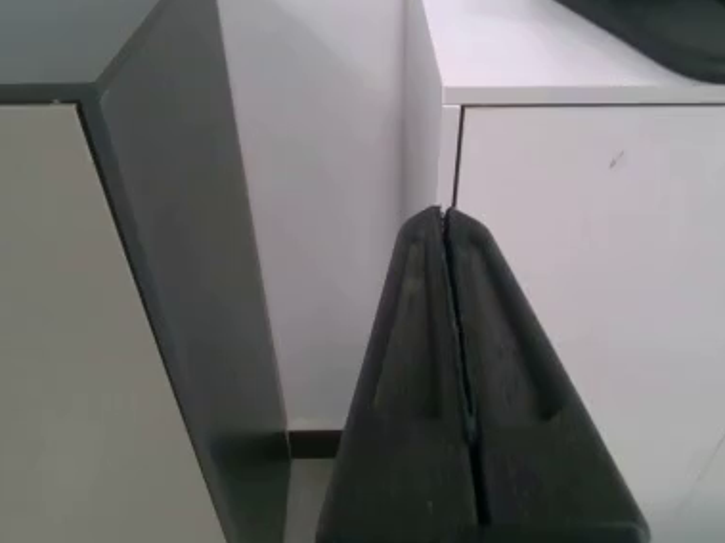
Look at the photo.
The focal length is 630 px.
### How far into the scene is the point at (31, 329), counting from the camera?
Approx. 370 mm

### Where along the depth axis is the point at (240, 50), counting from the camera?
Approx. 529 mm

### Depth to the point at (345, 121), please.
Approx. 572 mm

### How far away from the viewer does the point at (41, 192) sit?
Approx. 309 mm

